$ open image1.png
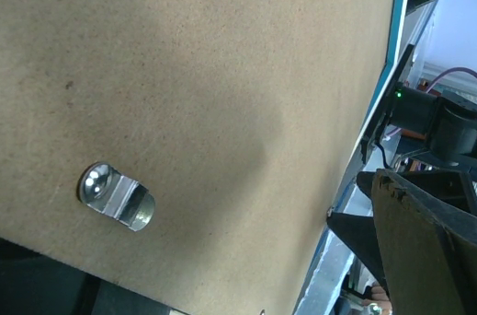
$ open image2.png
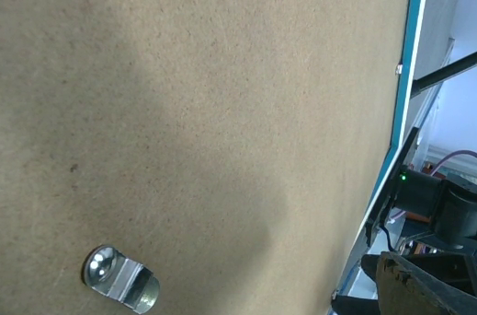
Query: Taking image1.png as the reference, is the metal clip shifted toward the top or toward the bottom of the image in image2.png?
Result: toward the bottom
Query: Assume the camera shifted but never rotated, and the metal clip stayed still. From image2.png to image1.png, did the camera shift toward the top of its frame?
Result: no
